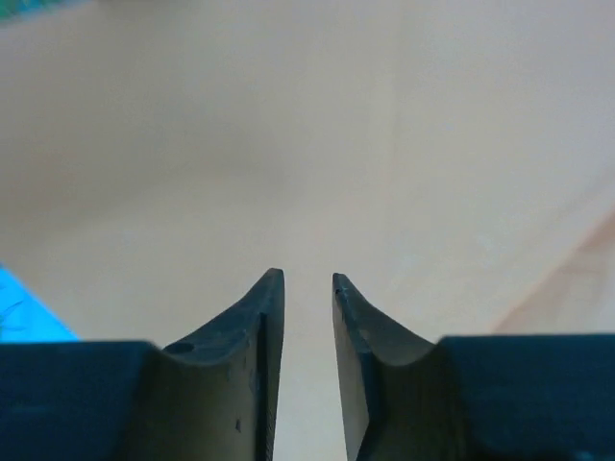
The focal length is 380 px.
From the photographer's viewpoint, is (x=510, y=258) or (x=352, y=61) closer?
(x=352, y=61)

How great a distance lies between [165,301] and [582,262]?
0.974ft

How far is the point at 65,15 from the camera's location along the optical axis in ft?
0.57

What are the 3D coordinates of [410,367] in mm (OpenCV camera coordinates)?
(9, 12, 32)

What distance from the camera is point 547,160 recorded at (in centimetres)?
26.6

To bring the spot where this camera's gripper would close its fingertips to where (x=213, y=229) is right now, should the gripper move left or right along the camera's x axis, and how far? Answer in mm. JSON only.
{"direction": "left", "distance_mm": 49}

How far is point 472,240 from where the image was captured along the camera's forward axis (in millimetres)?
250

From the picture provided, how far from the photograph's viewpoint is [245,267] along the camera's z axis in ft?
0.68

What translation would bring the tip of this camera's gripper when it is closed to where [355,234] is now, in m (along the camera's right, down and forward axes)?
(0.029, -0.017, 0.075)

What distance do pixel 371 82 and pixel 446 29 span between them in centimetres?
6.5

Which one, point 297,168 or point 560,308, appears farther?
point 560,308

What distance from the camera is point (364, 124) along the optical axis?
0.728 ft

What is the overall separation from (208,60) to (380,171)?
11.4 cm

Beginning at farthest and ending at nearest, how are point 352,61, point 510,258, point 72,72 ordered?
1. point 510,258
2. point 352,61
3. point 72,72

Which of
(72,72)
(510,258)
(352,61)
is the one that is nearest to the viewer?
(72,72)

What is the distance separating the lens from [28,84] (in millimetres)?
171

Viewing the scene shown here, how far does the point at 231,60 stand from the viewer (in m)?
0.20

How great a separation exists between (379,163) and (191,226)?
0.376 feet

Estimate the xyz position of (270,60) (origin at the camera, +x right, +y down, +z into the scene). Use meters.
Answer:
(-0.018, -0.092, 0.203)

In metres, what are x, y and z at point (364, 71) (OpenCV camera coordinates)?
(0.036, -0.094, 0.220)

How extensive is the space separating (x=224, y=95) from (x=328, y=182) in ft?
0.24

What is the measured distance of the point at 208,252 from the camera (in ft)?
0.65

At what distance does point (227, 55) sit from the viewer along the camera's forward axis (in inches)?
7.72

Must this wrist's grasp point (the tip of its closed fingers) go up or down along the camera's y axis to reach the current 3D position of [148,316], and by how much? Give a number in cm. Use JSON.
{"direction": "down", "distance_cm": 2.5}

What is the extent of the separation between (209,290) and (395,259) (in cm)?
11.3

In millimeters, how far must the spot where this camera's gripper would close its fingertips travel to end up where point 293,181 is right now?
78

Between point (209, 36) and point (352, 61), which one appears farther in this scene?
point (352, 61)
